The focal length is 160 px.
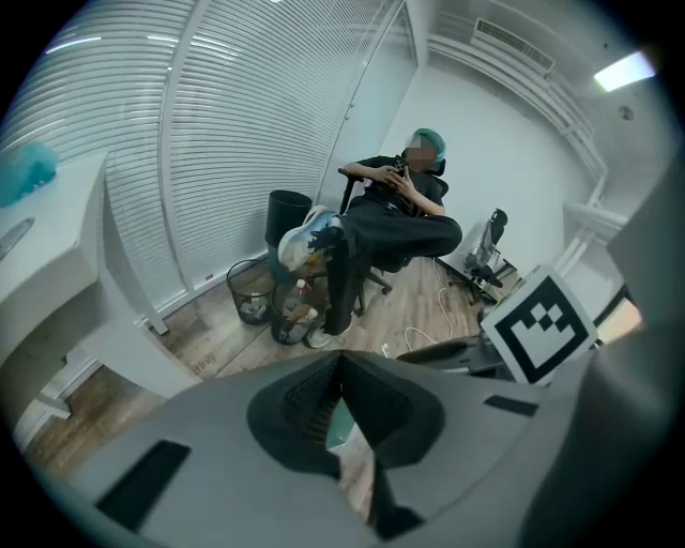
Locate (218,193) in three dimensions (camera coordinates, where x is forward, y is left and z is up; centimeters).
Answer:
(57.3, 54.6, 35.7)

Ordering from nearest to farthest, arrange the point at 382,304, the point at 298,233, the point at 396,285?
the point at 298,233 → the point at 382,304 → the point at 396,285

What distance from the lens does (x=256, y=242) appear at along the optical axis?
0.97 meters

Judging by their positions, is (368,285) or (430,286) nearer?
(368,285)

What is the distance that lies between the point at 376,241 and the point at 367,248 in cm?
3.7

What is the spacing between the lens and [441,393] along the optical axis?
4.9 cm

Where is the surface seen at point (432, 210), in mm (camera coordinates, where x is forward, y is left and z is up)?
(767, -492, 338)

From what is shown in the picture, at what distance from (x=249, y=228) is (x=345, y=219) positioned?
2.212ft

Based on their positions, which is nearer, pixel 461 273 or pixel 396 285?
pixel 396 285

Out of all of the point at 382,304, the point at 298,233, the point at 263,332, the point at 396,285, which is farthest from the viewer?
the point at 396,285

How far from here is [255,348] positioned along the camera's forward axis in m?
0.66

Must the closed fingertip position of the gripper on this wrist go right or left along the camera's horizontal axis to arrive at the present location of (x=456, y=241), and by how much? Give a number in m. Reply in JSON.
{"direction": "right", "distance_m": 0.385}

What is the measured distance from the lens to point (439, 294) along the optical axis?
1614 mm

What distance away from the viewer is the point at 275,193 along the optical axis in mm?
748

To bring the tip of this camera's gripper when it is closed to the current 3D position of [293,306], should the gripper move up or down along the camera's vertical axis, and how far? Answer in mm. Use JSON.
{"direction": "down", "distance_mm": 100}

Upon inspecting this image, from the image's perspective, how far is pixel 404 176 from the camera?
0.71 metres

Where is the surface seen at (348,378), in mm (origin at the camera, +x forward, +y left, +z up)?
(93, -5, -68)

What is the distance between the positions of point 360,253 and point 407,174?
548 millimetres

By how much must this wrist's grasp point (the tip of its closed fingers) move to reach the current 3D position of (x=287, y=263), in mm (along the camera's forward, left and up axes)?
(335, 162, 80)

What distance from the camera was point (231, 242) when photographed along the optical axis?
797mm

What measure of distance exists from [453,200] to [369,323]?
6.457 feet

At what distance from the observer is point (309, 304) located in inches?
28.33

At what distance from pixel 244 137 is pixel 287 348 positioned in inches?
38.78

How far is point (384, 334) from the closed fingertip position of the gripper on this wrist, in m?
0.98

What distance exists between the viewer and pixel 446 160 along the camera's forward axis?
155.8cm

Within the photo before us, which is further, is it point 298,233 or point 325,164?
point 325,164

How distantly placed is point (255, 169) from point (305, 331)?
0.83 m
